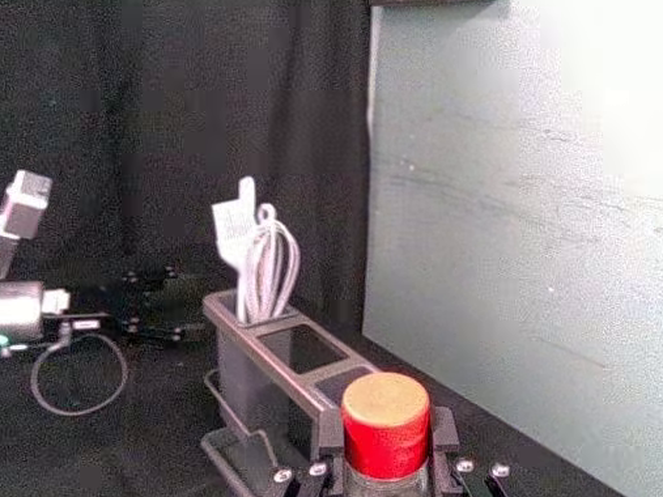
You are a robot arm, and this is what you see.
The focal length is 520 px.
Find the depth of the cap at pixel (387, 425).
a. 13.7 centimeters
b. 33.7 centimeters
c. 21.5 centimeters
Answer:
a
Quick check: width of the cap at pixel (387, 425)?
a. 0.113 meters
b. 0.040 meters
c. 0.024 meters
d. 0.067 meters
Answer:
c
